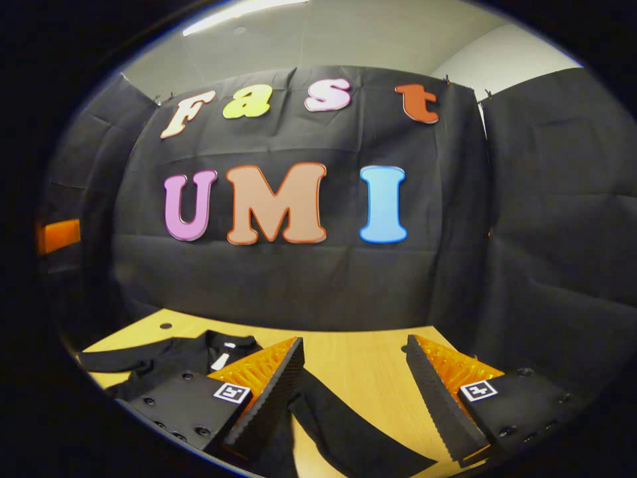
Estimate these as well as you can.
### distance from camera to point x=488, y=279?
0.678 meters.

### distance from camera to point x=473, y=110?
0.690 meters.

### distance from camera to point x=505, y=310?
0.575 meters.

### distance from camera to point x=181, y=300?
0.784 meters.

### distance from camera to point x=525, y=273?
0.508 meters.

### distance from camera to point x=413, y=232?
0.697 meters.

